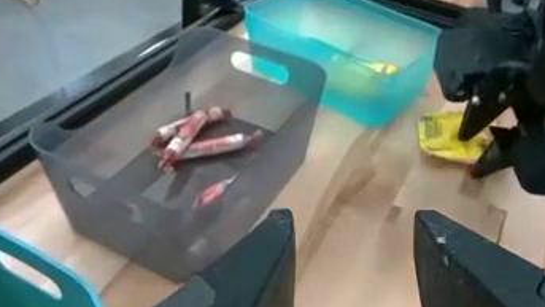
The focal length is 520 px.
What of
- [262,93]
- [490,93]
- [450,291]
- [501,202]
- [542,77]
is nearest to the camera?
[450,291]

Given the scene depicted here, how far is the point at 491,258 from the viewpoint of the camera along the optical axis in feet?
0.258

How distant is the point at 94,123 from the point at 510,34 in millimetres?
341

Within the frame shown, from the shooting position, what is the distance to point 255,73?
457 millimetres

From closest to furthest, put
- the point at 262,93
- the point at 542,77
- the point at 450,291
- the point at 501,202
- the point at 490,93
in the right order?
1. the point at 450,291
2. the point at 542,77
3. the point at 490,93
4. the point at 501,202
5. the point at 262,93

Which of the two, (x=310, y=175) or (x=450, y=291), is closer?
(x=450, y=291)

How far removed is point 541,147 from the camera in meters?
0.339

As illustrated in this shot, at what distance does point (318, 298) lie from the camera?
1.136 ft

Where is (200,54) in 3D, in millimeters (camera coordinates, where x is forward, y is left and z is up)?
(463, 63, 88)

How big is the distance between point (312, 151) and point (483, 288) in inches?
15.46

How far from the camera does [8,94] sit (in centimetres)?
197.9

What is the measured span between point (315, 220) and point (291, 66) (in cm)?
13.0

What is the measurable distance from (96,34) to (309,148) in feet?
6.957

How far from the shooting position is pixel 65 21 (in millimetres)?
2421

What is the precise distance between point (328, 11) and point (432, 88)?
0.153 m

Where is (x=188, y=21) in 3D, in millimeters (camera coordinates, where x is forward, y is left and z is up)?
(651, 104, 166)

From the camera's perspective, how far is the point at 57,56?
2195 millimetres

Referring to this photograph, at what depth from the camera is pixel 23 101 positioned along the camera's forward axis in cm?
195.7

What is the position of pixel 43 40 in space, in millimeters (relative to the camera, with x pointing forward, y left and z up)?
(2277, 983, 488)

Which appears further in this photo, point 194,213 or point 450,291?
point 194,213

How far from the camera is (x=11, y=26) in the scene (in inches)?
92.79

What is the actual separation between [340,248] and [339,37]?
12.00 inches

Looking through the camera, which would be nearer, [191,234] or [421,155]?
[191,234]
